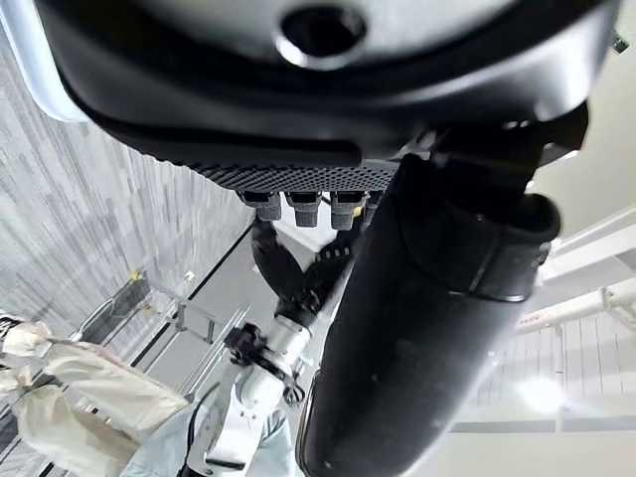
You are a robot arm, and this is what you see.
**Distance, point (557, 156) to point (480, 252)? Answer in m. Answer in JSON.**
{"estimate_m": 0.023}

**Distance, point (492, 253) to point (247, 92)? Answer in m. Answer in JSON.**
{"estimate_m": 0.056}

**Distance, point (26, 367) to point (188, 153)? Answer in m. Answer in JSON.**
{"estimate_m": 1.392}

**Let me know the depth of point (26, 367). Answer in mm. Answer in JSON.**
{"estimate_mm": 973}

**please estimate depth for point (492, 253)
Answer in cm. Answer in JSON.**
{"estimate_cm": 6.0}

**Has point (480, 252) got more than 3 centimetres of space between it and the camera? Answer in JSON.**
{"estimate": true}

